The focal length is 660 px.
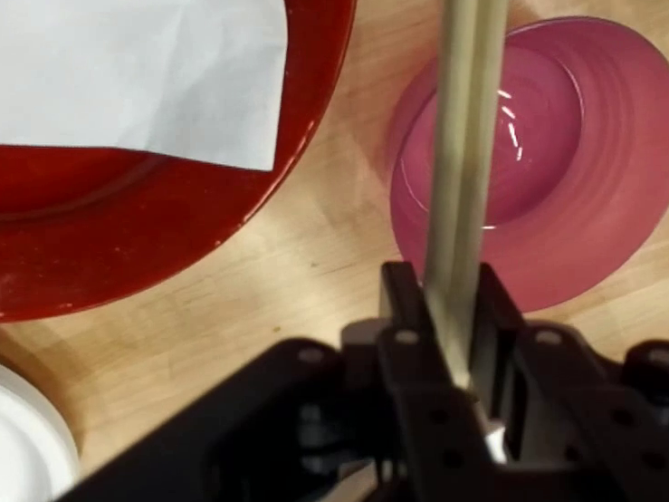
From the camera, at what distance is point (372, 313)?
1.039 ft

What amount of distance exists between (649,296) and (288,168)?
0.217 m

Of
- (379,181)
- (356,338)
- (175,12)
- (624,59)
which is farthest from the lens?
(379,181)

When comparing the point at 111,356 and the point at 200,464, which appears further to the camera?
the point at 111,356

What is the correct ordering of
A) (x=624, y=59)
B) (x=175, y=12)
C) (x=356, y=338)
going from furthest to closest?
(x=624, y=59), (x=175, y=12), (x=356, y=338)

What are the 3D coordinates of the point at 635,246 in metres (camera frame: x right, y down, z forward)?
(0.121, -0.002, 0.269)

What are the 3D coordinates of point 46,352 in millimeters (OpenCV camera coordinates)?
(-127, 45, 291)

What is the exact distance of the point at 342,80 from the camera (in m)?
0.262

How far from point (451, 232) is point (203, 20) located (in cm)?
12.9

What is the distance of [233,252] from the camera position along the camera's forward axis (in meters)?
0.287

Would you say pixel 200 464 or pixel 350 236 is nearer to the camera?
pixel 200 464

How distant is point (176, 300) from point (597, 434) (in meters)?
0.225

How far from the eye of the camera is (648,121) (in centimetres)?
26.2

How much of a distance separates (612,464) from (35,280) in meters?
0.221

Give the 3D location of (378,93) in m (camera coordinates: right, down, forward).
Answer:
(0.018, -0.064, 0.267)

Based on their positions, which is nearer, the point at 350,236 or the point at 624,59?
the point at 624,59

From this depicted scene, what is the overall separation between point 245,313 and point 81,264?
0.079m

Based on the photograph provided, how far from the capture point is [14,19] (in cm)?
22.1

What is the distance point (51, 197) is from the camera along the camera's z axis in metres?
0.253

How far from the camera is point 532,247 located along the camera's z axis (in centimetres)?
29.7

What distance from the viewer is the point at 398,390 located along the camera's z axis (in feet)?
0.339

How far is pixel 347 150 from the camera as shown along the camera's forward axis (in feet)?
0.906

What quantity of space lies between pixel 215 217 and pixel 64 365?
11.0cm
